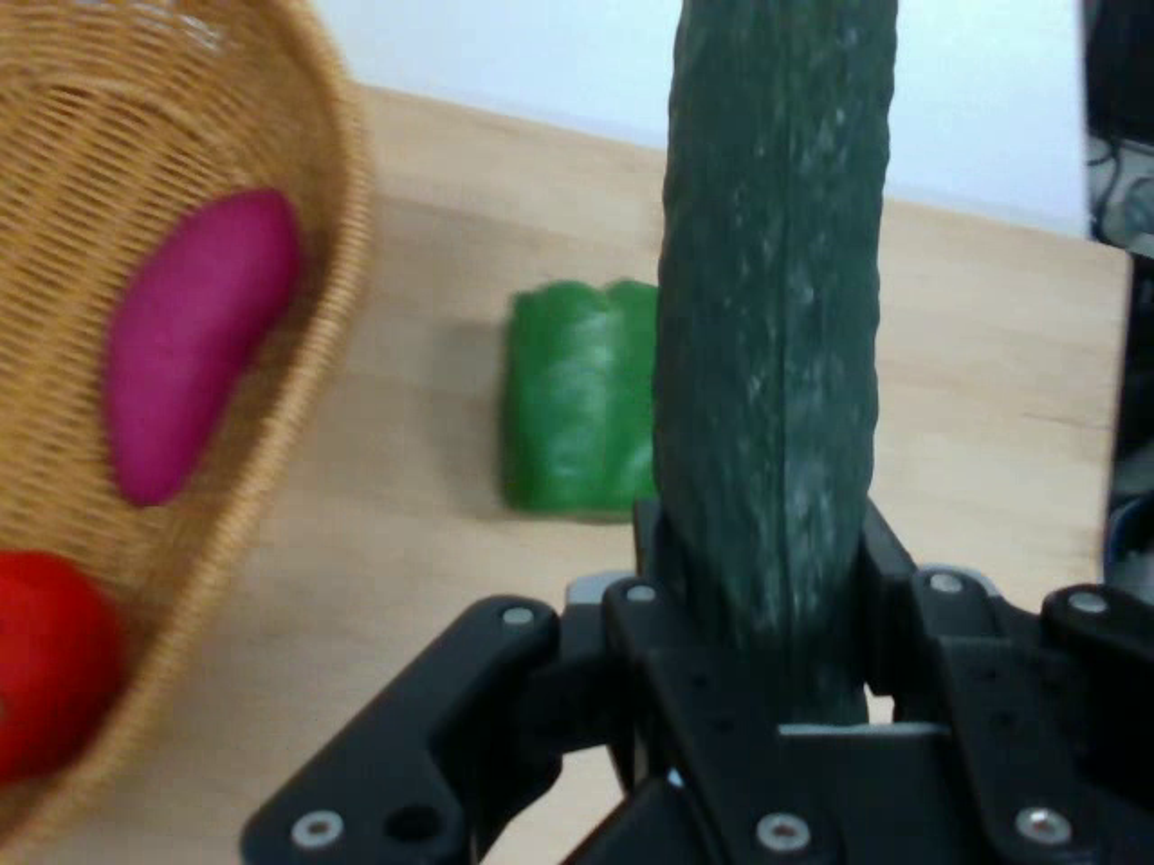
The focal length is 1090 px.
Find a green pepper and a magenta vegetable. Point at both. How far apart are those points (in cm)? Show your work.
Green pepper: pixel (579, 400), depth ~ 35.1 cm
Magenta vegetable: pixel (192, 343), depth ~ 36.2 cm
Offset across the image ~ 12.9 cm
Depth offset = 36.2 - 35.1 = 1.1 cm
Distance = sqrt(offset across the image**2 + depth offset**2) = sqrt(12.9**2 + 1.1**2) = 12.9 cm
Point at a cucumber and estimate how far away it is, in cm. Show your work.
Pixel: (779, 305)
Opposite edges: (657, 353), (873, 362)
Apparent size = sqrt((873 - 657)**2 + (362 - 353)**2) = 216 px
True size ~ 3.3 cm
Depth = focal length * true size / apparent size = 1090 * 3.3 / 216 = 16.7 cm
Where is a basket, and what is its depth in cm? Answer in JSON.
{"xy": [271, 109], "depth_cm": 41.2}
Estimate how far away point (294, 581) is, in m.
0.392
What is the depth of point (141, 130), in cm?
41.9
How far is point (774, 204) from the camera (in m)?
0.161
